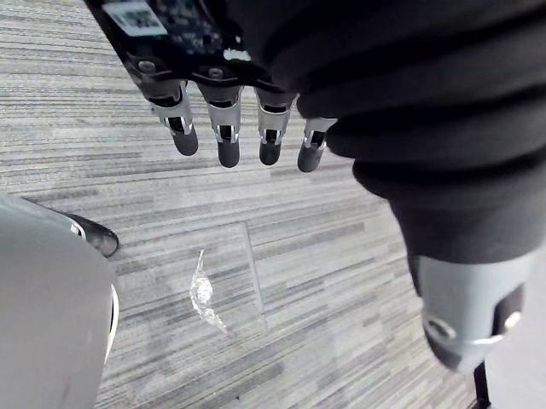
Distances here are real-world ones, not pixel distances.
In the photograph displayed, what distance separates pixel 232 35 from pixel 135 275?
1.845ft

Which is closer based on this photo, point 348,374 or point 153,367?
point 153,367

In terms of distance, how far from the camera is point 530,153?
0.061m

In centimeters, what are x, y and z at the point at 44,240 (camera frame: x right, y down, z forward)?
(-14.3, 1.7, 15.6)

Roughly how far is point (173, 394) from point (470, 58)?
0.694 meters

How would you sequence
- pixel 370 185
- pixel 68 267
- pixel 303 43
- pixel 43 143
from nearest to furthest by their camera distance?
1. pixel 303 43
2. pixel 370 185
3. pixel 68 267
4. pixel 43 143

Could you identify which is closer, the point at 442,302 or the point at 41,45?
the point at 442,302

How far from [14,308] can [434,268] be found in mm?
190

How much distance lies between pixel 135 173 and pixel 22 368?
48.9cm

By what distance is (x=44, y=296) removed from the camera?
140mm

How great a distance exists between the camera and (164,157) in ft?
1.921

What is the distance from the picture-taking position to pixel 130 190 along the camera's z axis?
0.545 meters

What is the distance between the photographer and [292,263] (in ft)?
2.376

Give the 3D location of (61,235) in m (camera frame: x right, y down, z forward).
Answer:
(-0.147, 0.015, 0.173)

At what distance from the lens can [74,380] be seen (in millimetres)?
159

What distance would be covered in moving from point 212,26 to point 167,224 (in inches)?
21.71

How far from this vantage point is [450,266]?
86 millimetres

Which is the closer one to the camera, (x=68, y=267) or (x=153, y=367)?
(x=68, y=267)

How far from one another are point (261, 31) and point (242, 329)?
659 millimetres

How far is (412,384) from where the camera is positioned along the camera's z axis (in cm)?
92.6

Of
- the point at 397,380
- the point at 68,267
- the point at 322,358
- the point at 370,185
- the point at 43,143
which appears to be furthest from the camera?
the point at 397,380

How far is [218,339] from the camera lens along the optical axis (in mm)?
600

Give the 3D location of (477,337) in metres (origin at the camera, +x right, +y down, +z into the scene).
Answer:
(0.074, 0.048, 0.098)
